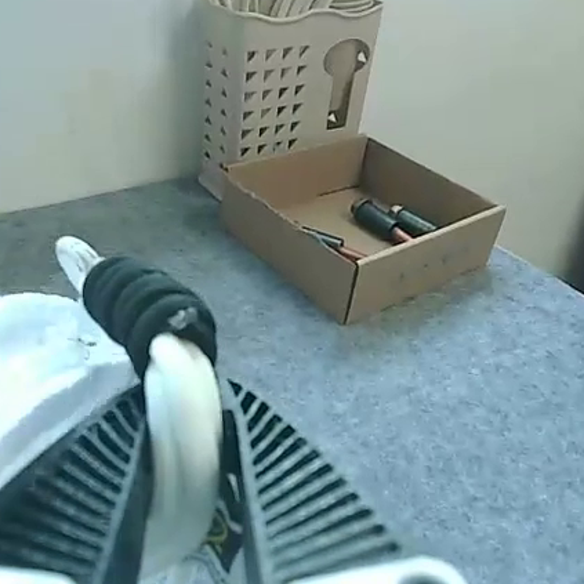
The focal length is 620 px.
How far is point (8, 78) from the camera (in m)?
0.490
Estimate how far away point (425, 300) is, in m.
0.509
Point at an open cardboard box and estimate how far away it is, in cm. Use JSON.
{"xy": [430, 258], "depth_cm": 49.9}
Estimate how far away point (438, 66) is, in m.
0.729
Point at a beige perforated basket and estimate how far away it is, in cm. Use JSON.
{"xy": [285, 87], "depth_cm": 57.0}
